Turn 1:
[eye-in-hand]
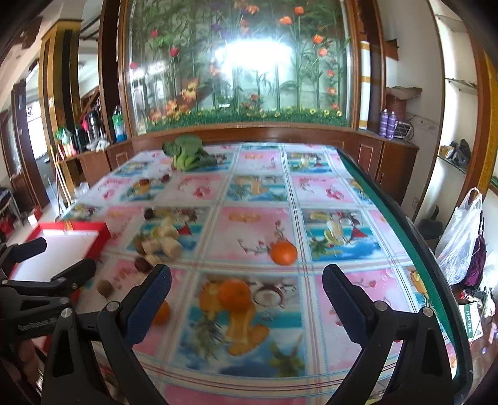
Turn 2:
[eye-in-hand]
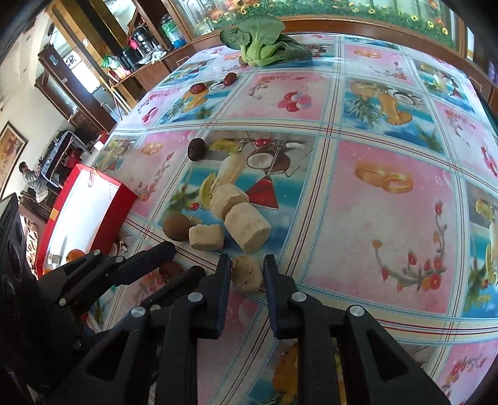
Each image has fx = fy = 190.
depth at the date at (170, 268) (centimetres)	14.5
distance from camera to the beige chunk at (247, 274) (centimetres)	11.9
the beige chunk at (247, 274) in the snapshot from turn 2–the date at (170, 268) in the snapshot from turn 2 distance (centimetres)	6.8
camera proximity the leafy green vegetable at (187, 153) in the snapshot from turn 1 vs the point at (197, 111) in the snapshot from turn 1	leafy green vegetable at (187, 153) in the snapshot from turn 1
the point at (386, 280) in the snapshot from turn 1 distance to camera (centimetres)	19.6
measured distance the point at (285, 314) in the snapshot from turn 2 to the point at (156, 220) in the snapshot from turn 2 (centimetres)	15.7
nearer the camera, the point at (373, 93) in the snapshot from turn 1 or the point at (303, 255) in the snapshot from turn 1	point at (303, 255) in the snapshot from turn 1
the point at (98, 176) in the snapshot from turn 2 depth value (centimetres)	23.7
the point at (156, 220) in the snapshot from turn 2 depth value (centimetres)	18.0
